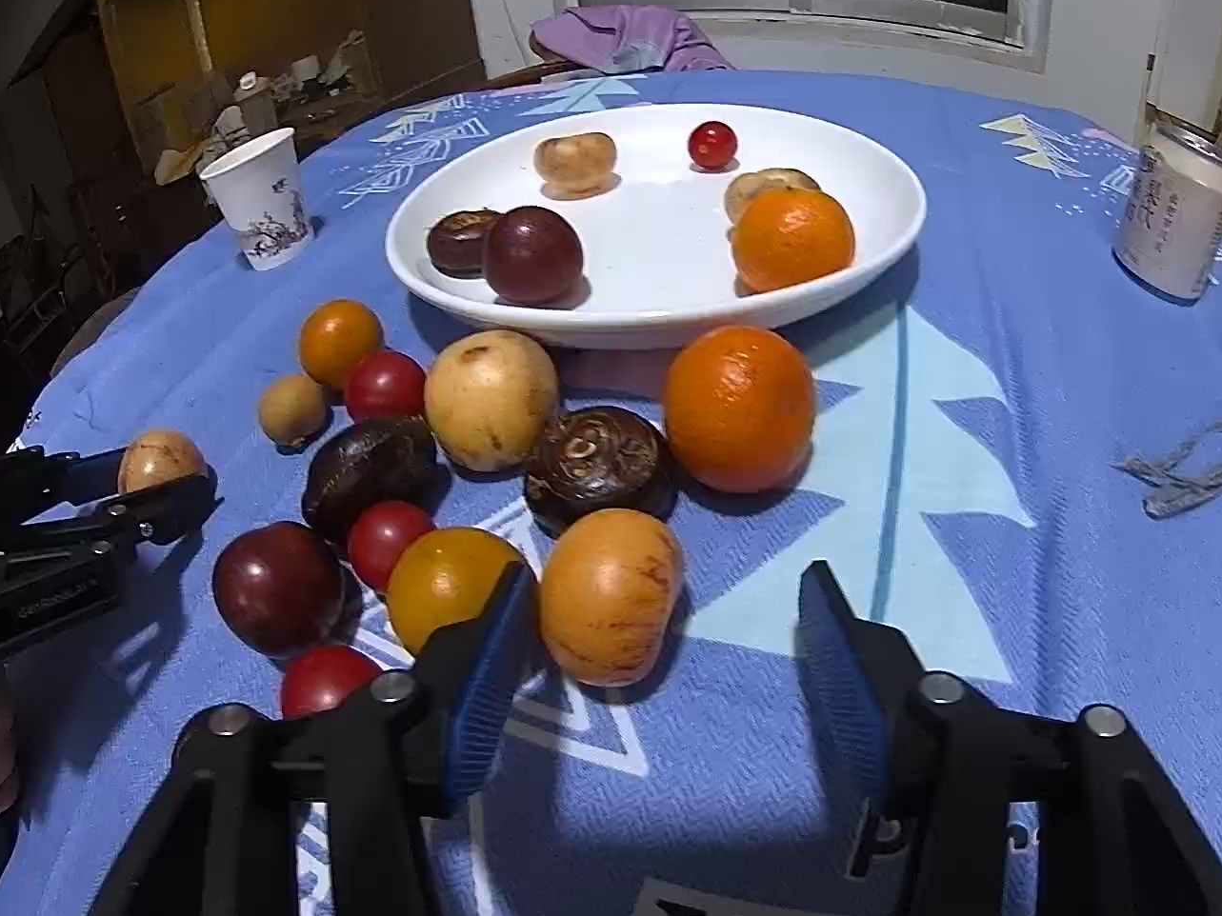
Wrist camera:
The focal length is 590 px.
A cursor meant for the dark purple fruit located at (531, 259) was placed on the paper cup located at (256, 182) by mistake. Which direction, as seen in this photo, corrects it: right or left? right
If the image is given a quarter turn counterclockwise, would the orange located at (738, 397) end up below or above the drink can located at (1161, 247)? below
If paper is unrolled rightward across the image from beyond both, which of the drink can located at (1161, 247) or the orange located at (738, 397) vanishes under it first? the orange
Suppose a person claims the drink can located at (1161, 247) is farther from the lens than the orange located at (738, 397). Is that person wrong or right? right
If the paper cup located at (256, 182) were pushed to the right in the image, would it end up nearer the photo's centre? yes
